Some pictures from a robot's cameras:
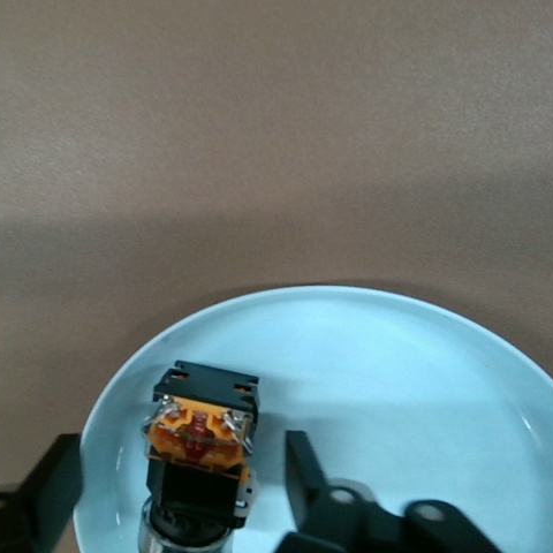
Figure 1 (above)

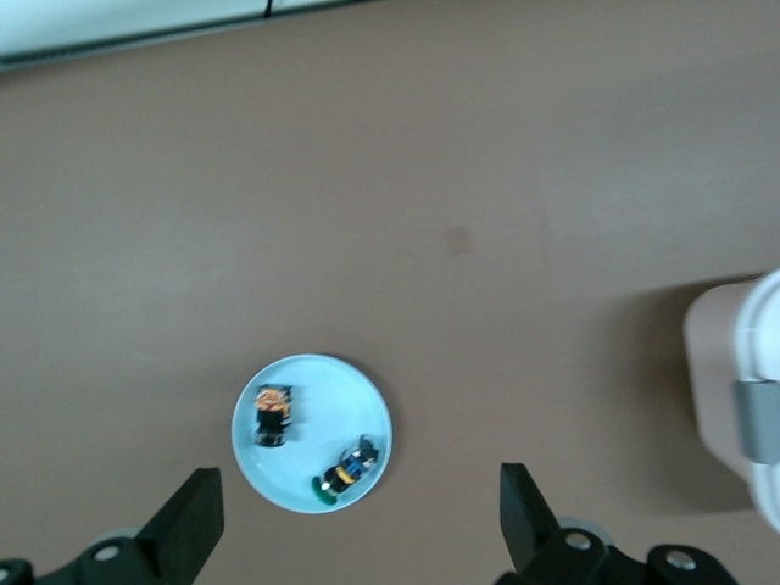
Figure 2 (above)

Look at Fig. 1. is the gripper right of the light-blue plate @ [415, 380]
no
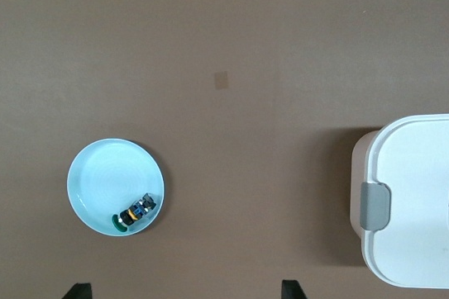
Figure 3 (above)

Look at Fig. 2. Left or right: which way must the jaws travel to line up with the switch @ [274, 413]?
left
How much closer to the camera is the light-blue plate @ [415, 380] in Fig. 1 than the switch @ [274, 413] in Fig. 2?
379 mm
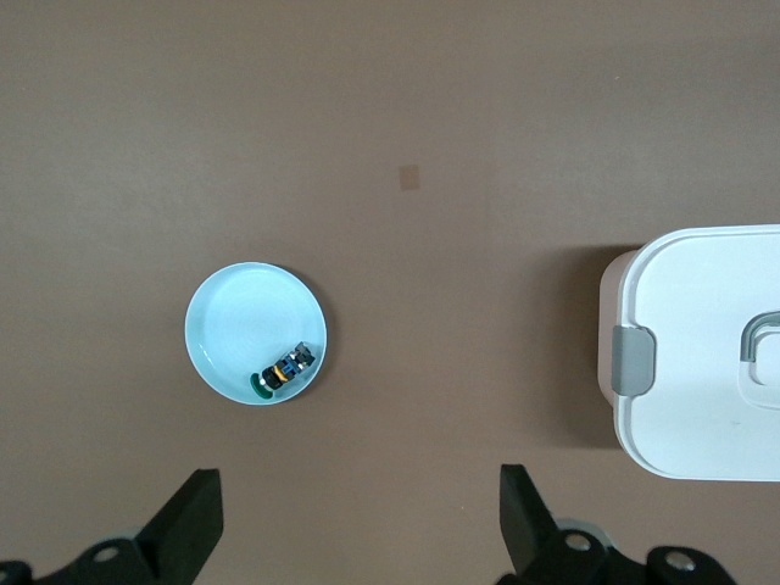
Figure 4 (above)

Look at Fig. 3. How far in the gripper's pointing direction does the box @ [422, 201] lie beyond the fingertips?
255 mm
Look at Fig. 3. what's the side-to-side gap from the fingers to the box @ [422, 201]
right by 290 mm
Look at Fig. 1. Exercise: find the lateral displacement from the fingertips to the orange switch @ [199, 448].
right by 6 mm
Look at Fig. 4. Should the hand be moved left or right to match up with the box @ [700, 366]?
right
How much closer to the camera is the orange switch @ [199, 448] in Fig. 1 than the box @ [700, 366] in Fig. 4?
284 mm
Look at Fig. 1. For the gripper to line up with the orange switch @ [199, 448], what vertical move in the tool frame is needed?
up by 11 mm
